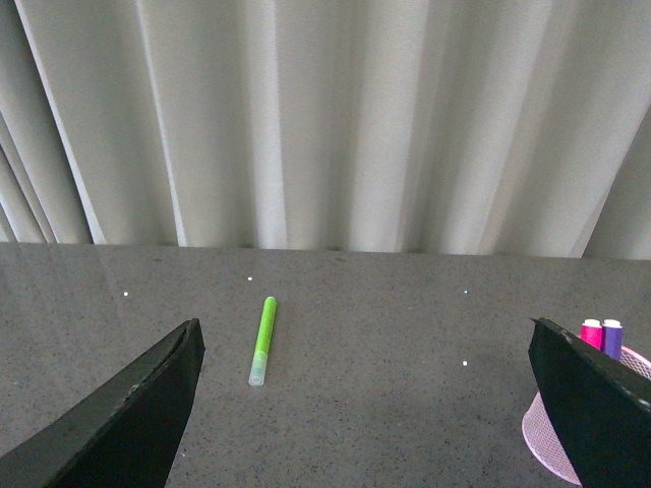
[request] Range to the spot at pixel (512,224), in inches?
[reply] 26.6 inches.
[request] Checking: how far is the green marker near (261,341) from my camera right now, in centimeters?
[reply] 47.3 centimeters.
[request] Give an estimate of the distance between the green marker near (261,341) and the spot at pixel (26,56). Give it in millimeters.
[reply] 462 millimeters.
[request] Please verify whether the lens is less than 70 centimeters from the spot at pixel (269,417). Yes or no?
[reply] Yes.
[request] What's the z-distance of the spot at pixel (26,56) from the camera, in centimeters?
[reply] 50.5 centimeters.
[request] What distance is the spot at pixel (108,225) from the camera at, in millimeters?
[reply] 635 millimeters.
